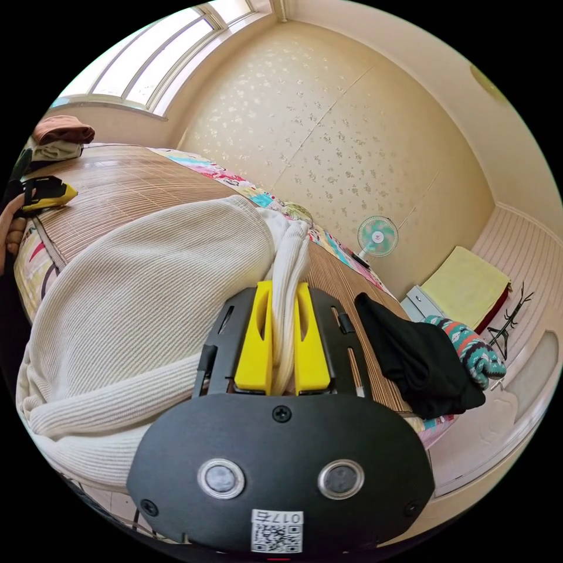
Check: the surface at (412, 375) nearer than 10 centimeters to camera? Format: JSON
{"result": false}

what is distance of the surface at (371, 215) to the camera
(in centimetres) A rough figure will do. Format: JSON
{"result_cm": 135}

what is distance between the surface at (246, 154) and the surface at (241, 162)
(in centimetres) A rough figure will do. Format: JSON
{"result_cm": 9}

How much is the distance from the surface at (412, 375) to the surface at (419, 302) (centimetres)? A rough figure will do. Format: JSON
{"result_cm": 177}

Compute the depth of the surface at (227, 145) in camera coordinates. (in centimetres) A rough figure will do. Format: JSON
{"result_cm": 114}

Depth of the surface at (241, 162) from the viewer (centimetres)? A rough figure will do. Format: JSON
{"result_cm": 122}

